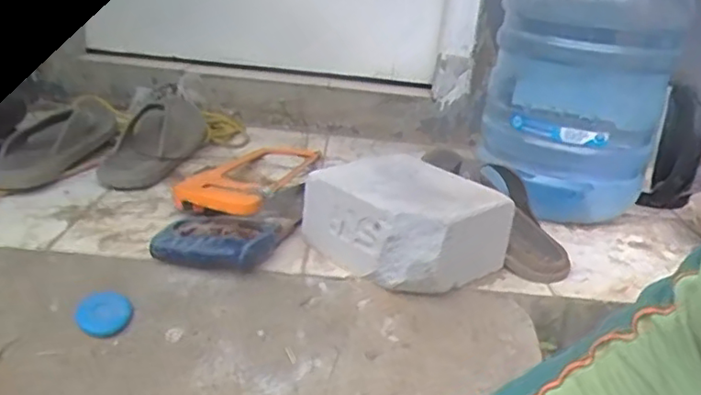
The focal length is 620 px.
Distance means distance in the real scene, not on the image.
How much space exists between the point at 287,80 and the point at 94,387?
80.0 cm

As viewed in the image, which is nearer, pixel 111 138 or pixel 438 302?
pixel 438 302

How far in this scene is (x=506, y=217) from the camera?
2.445ft

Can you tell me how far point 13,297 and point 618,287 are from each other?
0.70 meters

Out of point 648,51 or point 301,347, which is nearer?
point 301,347

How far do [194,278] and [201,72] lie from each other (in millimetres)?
649

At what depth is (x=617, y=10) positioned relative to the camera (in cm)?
83.0

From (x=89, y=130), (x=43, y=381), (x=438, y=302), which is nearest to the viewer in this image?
(x=43, y=381)

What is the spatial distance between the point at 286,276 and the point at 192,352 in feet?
0.46

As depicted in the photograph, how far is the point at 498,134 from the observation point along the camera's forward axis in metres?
0.96

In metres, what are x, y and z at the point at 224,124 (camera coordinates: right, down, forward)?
(-0.244, -0.141, 1.194)

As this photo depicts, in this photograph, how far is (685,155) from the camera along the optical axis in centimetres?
96.6

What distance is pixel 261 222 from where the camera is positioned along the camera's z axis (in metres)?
0.78

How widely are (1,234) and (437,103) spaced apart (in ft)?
2.75

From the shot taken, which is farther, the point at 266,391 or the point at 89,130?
the point at 89,130

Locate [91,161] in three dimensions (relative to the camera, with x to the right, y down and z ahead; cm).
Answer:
(-41.1, -5.7, 97.8)

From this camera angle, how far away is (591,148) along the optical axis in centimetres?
89.1

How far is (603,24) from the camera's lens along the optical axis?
0.84m

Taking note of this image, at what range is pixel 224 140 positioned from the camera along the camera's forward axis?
1.13m

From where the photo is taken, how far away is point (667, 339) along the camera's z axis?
349 mm

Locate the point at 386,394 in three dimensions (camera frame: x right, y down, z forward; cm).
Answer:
(3.5, 19.3, 60.4)

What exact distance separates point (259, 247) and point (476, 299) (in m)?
0.26

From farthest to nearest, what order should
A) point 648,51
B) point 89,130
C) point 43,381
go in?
point 89,130
point 648,51
point 43,381
